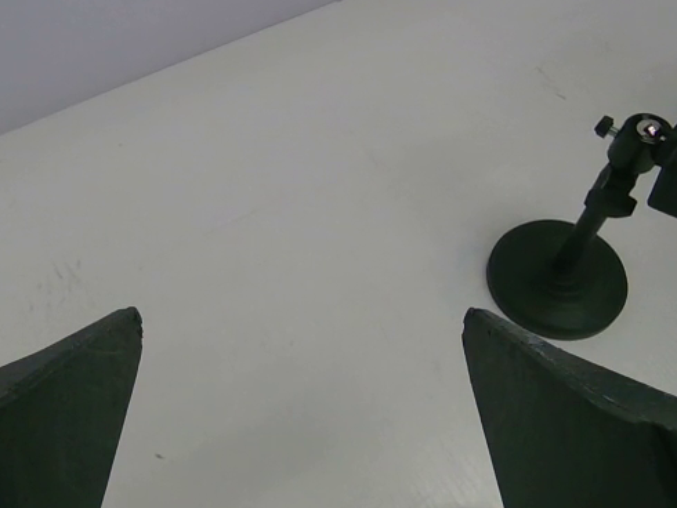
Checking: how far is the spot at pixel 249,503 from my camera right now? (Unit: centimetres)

38 cm.

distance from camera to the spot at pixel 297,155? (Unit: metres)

0.56 m.

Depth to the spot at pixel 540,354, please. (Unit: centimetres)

11 cm.

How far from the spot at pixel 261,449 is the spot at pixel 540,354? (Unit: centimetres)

34 cm.

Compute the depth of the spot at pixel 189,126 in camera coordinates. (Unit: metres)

0.59 m.

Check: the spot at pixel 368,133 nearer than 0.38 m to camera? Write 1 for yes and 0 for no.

0

